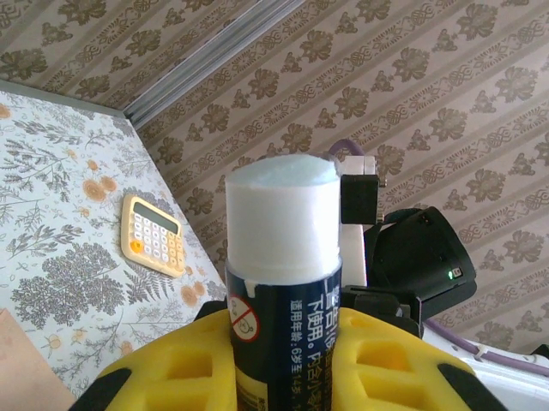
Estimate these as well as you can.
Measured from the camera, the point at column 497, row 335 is 678 mm away.
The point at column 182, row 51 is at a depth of 700 mm.
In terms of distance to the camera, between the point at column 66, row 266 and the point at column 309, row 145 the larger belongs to the point at column 309, row 145.
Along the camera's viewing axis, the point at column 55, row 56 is 530 mm out.
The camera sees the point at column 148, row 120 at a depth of 802 mm.
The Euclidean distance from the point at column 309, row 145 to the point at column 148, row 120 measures 394 mm.
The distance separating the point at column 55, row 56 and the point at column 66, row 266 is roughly 348 mm.
